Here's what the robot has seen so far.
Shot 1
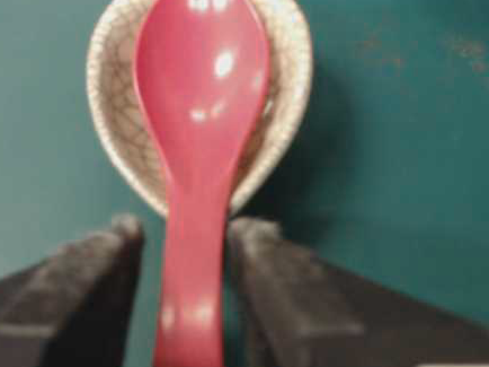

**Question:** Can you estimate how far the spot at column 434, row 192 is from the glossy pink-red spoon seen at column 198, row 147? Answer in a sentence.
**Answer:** Measured in 3D, the distance from the glossy pink-red spoon seen at column 198, row 147 to the spot at column 434, row 192 is 0.074 m.

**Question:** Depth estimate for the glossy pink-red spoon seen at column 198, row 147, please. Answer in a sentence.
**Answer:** Seen from the camera, the glossy pink-red spoon seen at column 198, row 147 lies at a depth of 0.203 m.

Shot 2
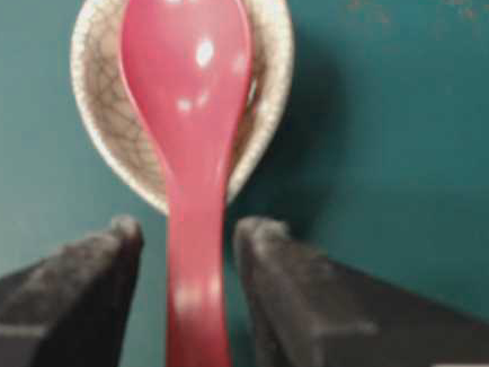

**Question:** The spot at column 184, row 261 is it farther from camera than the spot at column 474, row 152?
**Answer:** No.

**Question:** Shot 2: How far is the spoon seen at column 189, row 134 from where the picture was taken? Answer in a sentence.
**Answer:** The depth of the spoon seen at column 189, row 134 is 0.201 m.

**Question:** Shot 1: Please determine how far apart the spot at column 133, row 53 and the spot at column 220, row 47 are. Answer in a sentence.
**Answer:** The estimated distance from the spot at column 220, row 47 to the spot at column 133, row 53 is 0.026 m.

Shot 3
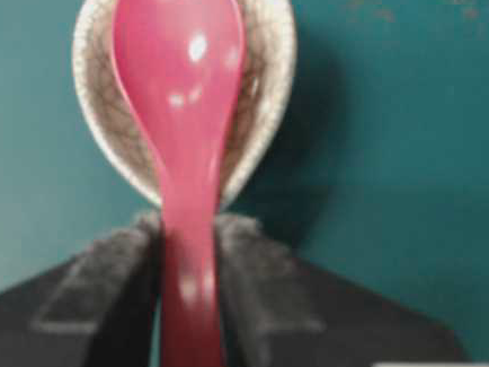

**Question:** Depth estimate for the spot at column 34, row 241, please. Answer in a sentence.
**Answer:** The spot at column 34, row 241 is at a depth of 0.227 m.

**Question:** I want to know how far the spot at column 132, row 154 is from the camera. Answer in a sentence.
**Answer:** The range from the camera to the spot at column 132, row 154 is 0.212 m.

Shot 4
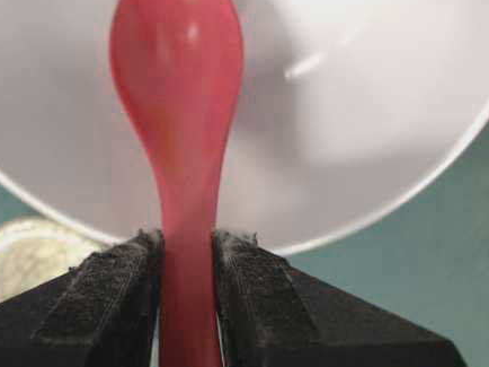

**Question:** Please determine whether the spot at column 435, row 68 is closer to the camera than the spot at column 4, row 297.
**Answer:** Yes.

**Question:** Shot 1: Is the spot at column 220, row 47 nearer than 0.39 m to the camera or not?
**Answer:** Yes.

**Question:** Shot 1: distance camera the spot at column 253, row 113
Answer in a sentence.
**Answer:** The estimated depth of the spot at column 253, row 113 from the camera is 0.208 m.

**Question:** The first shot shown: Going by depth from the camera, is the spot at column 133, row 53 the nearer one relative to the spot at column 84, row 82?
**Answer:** Yes.

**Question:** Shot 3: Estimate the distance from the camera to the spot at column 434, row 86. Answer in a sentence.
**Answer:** The distance from the camera to the spot at column 434, row 86 is 0.235 m.

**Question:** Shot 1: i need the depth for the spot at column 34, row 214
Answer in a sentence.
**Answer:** The estimated depth of the spot at column 34, row 214 from the camera is 0.226 m.

